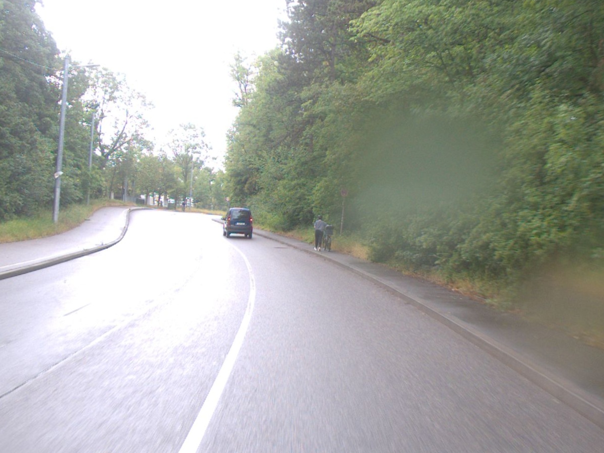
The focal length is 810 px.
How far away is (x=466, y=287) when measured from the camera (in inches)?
693

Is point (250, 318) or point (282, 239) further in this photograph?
point (282, 239)

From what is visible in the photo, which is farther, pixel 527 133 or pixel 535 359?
pixel 527 133

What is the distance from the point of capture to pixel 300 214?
5034 cm

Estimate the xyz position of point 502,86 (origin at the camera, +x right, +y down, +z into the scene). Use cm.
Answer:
(408, -272, 1628)

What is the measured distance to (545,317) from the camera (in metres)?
12.2

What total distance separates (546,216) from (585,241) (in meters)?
0.91

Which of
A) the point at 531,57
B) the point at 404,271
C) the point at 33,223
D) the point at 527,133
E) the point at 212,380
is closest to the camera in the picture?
the point at 212,380

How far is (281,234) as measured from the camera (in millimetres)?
53505

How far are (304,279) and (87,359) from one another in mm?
12411

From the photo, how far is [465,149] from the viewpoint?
15.6 meters

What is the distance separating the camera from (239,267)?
2637cm

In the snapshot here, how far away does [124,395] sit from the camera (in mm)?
7430

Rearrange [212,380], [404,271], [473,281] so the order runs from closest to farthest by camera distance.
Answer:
[212,380], [473,281], [404,271]

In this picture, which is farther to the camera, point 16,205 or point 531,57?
point 16,205

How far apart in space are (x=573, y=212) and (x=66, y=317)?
8121mm

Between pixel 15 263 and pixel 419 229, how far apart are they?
10.8 m

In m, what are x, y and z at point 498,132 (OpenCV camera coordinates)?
(3.88, -1.78, 15.89)

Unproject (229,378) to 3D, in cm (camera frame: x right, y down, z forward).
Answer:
(-74, 149, 836)

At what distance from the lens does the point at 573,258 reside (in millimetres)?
13501

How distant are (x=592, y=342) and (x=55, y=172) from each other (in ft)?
159

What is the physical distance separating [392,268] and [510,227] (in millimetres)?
10454

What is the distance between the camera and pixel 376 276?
21269mm
